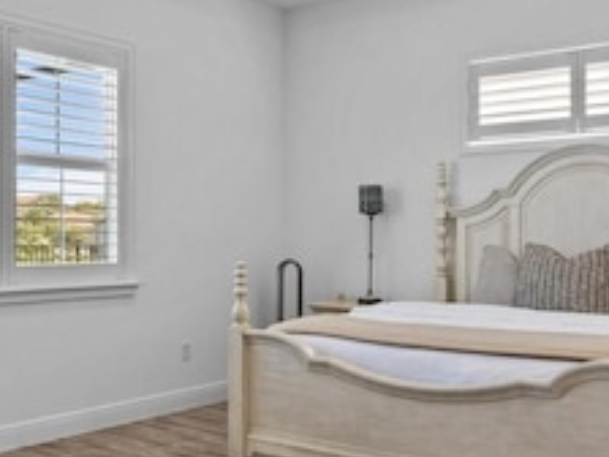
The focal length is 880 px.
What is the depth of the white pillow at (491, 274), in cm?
494.1
